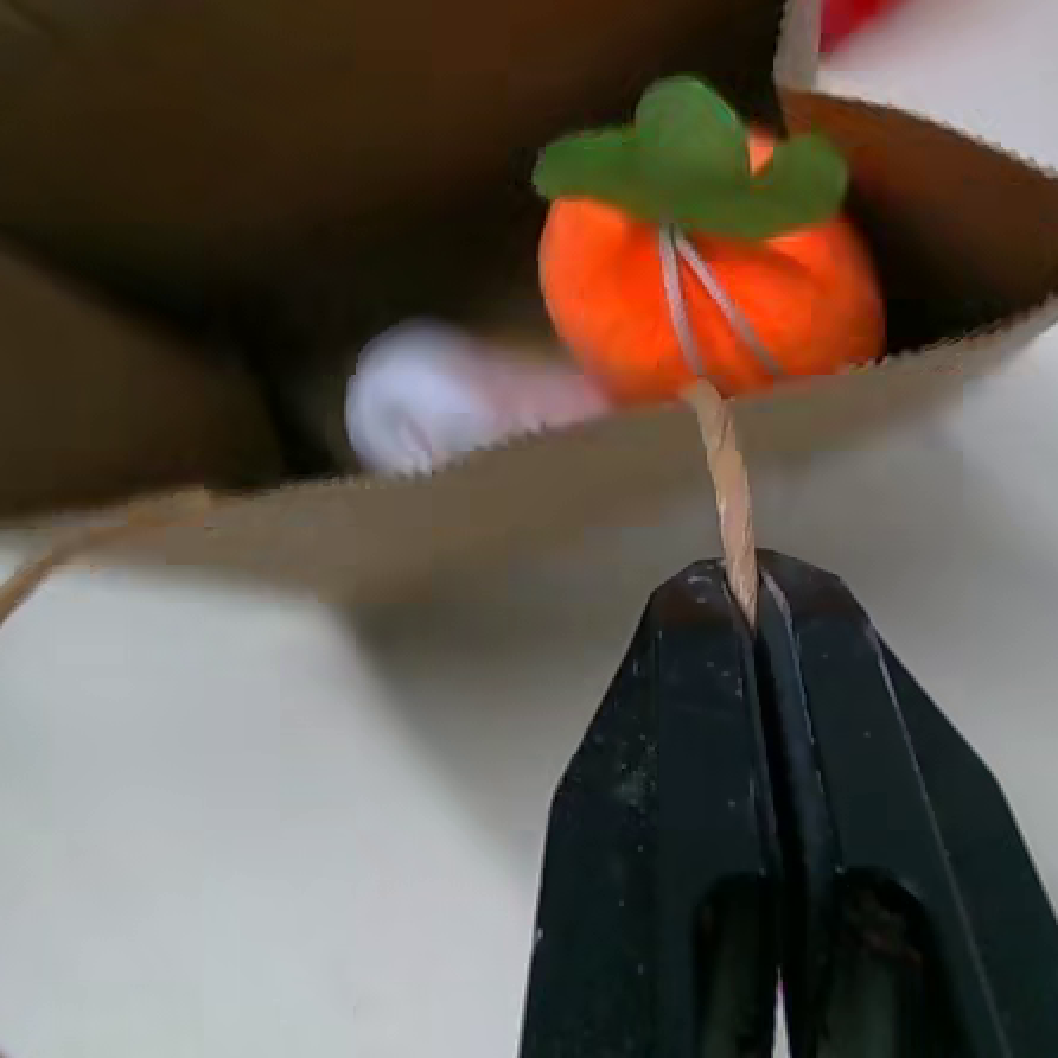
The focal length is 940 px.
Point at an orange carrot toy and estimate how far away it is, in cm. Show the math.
Position in the image: (698, 257)
Opposite edges: (542, 277), (841, 202)
Size in pixels = sqrt((841 - 542)**2 + (277 - 202)**2) = 308 px
Physical size ~ 6.7 cm
Depth = focal length * physical size / size in pixels = 940 * 6.7 / 308 = 20.4 cm
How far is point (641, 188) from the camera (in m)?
0.180
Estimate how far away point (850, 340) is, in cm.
20.2
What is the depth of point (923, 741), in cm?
6.6
